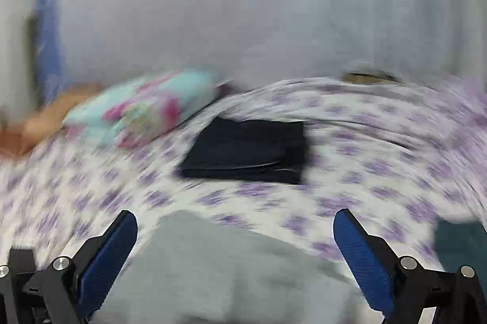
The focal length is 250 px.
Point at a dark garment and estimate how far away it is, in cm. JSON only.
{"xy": [229, 149], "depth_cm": 53.1}
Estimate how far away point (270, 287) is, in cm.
19.1
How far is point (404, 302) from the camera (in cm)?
4.6
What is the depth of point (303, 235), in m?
0.325
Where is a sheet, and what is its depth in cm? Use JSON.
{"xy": [398, 155], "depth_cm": 47.6}
